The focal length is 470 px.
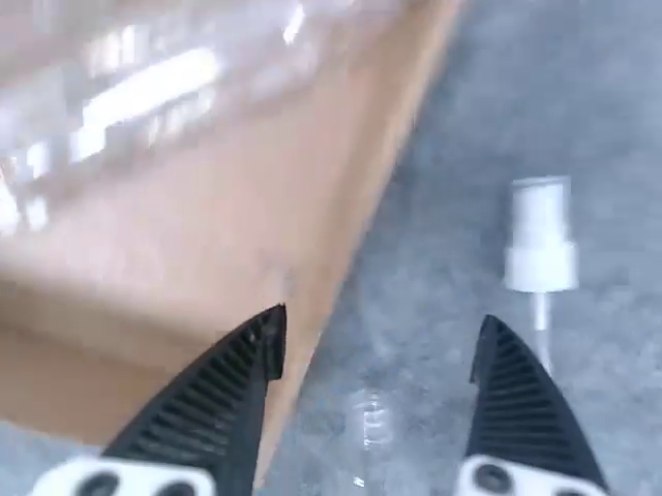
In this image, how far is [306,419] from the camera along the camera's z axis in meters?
0.20

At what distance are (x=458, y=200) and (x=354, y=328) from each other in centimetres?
6.6

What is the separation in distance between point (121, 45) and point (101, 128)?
30 mm

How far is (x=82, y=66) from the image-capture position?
0.17 meters

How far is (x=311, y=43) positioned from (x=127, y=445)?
0.460 feet

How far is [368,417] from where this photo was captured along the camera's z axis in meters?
0.20

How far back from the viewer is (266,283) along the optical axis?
0.603 ft

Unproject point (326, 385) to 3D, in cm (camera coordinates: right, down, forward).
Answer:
(-0.6, 5.8, 19.5)

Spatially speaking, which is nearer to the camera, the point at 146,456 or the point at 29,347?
the point at 146,456

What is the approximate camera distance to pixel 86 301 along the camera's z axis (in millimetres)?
184

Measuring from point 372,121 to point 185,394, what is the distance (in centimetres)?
11.8

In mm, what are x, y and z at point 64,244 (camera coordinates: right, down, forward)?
(-105, -2, 179)

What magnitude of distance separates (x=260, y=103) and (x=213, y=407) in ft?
0.38

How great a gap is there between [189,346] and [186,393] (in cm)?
9.6

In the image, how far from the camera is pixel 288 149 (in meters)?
0.17

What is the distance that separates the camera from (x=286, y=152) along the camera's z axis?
0.574 ft

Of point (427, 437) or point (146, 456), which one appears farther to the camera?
point (427, 437)

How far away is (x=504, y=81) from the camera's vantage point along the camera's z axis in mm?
181

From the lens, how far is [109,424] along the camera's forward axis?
0.536 feet

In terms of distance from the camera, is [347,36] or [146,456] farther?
[347,36]

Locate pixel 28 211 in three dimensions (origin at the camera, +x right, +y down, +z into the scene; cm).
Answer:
(-11.7, -1.4, 17.6)
